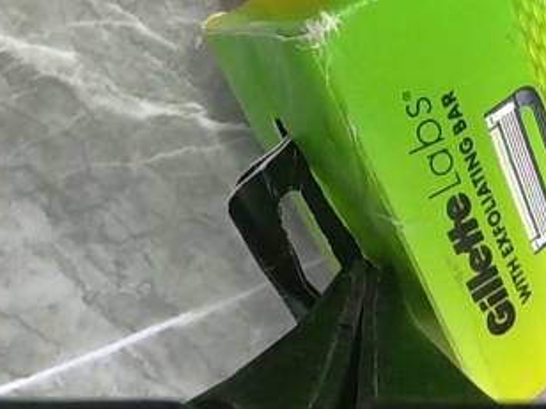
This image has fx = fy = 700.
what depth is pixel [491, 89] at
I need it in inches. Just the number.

4.9

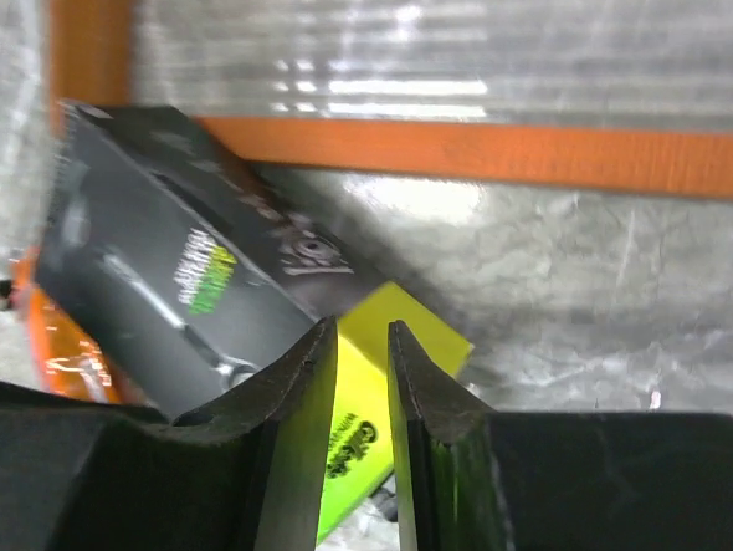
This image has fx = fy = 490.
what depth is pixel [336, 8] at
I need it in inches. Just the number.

8.9

